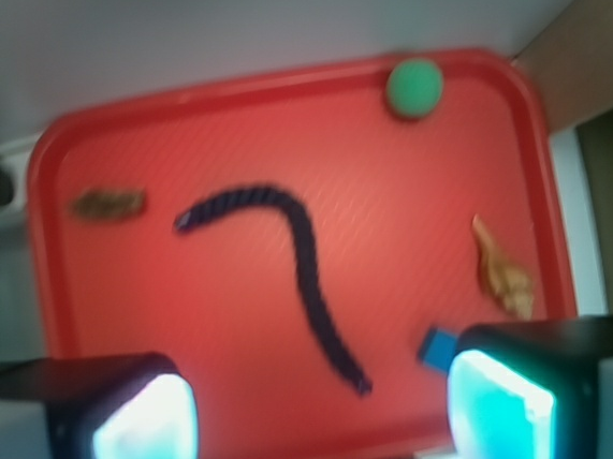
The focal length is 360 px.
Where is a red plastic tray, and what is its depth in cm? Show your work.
Position in the image: (141, 130)
Opposite edges: (42, 315), (563, 226)
Size in the image = √((563 − 42)² + (315 − 226)²) = 529 px
True size ≈ 40.0 cm
Depth = focal length × true size ÷ size in the image = 360 × 40.0 ÷ 529 = 27.2 cm
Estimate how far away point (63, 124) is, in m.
0.26
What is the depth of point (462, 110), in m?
0.28
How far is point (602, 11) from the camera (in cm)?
19.0
